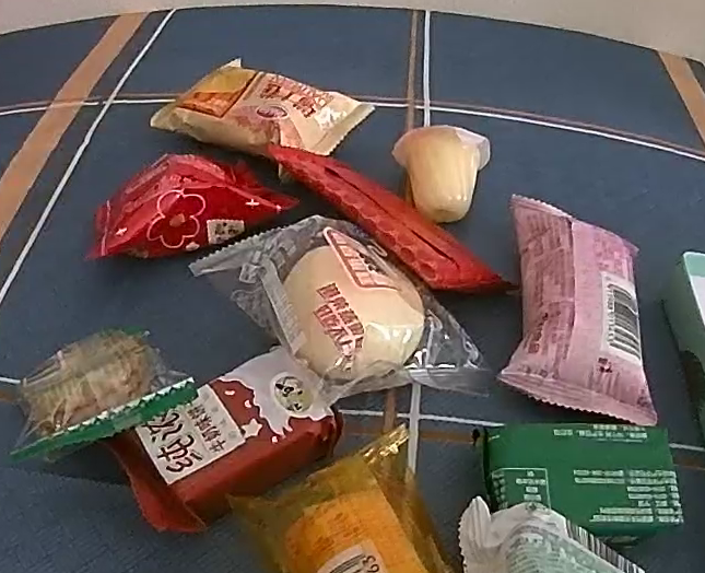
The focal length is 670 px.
- If I'm looking through this camera, how far away is the spot at pixel 449,486? Use centimetres.
- Close to 24.0 cm.
- What's the distance from my viewpoint to the spot at pixel 468,25? Use centimetres.
- Maybe 50.6 cm.
- Say which is more distant from the camera: the spot at pixel 24,284 or the spot at pixel 639,558.
- the spot at pixel 24,284
- Give me the range from the camera to the spot at pixel 509,12. Use centimetres.
- Around 51.6 cm.
- Which sits closer to the camera, the spot at pixel 244,297 or the spot at pixel 49,11, in this frame?
- Going with the spot at pixel 244,297.
- need distance the spot at pixel 49,11 to the spot at pixel 468,25
Use centimetres.
- roughly 34.9 cm
- Estimate the real-world distance between the spot at pixel 509,12 and the spot at pixel 24,284. Use centimetres.
- About 42.2 cm, straight-line.
